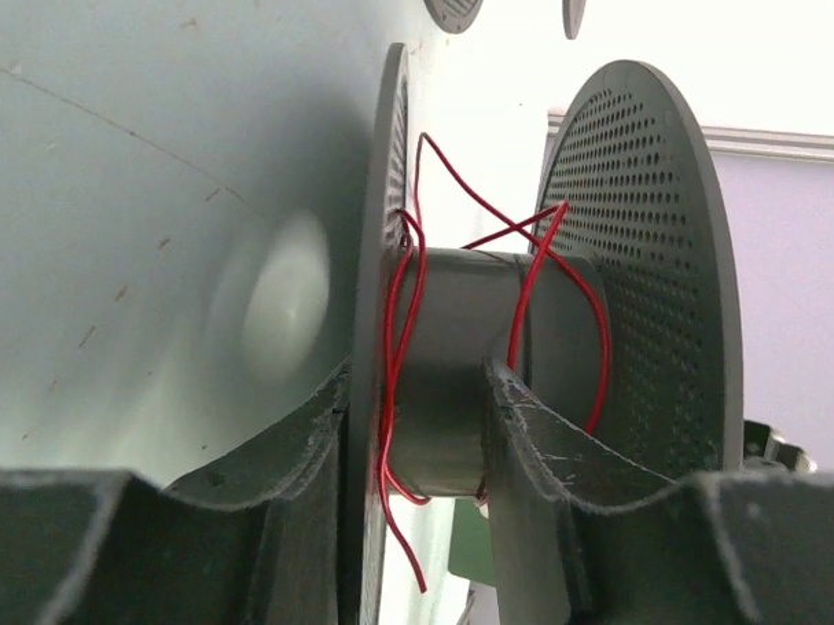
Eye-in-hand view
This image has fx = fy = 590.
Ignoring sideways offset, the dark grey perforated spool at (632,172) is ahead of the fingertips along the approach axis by 2.3 inches.
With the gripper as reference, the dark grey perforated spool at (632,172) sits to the right.
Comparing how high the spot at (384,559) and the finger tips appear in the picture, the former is lower.
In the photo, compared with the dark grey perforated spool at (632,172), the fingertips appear lower.
